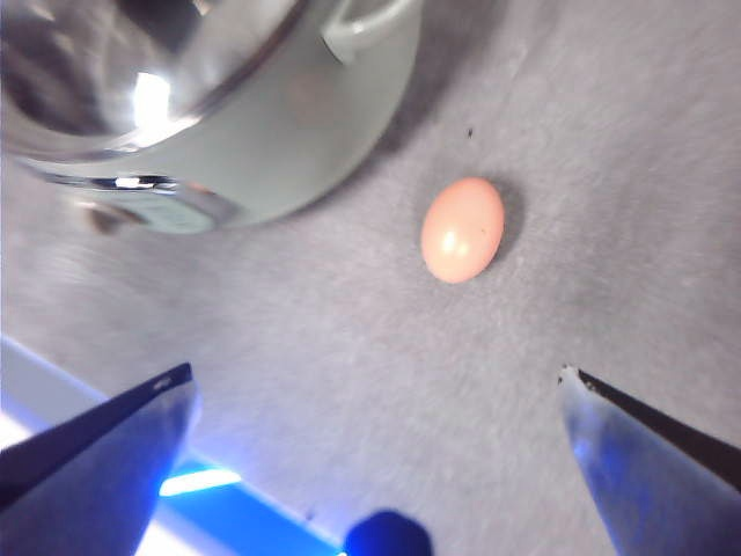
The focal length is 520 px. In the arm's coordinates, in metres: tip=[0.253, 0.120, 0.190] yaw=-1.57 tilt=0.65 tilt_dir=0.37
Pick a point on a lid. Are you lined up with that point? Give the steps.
Lid: at (107, 78)
Spot straight below the gripper: (456, 390)
Gap right in the picture ~ -0.221 m
Gap up in the picture ~ 0.200 m
Picture right, in the arm's axes = (cos(yaw), sin(yaw)) = (cos(-1.57), sin(-1.57)) = (0.001, -1.000)
Picture up, in the arm's axes = (-sin(yaw), cos(yaw)) = (1.000, 0.001)
Move = gap right * picture right + gap up * picture up = -0.221 * (0.001, -1.000) + 0.200 * (1.000, 0.001) = (0.200, 0.221) m
New position = tip + move = (0.253, 0.120) + (0.200, 0.221) = (0.453, 0.341) m
Distance to move = sqrt(0.200**2 + 0.221**2) = 0.298 m
Lined up (within 0.02 m)? 0.298 >= 0.02, so no
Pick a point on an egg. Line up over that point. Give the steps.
Egg: at (464, 220)
Spot straight below the gripper: (456, 390)
Gap right in the picture ~ 0.011 m
Gap up in the picture ~ 0.087 m
Picture right, in the arm's axes = (cos(yaw), sin(yaw)) = (cos(-1.57), sin(-1.57)) = (0.001, -1.000)
Picture up, in the arm's axes = (-sin(yaw), cos(yaw)) = (1.000, 0.001)
Move = gap right * picture right + gap up * picture up = 0.011 * (0.001, -1.000) + 0.087 * (1.000, 0.001) = (0.087, -0.011) m
New position = tip + move = (0.253, 0.120) + (0.087, -0.011) = (0.340, 0.109) m
Distance to move = sqrt(0.087**2 + (-0.011)**2) = 0.088 m
Lined up before moving (within 0.02 m)? 0.088 >= 0.02, so no
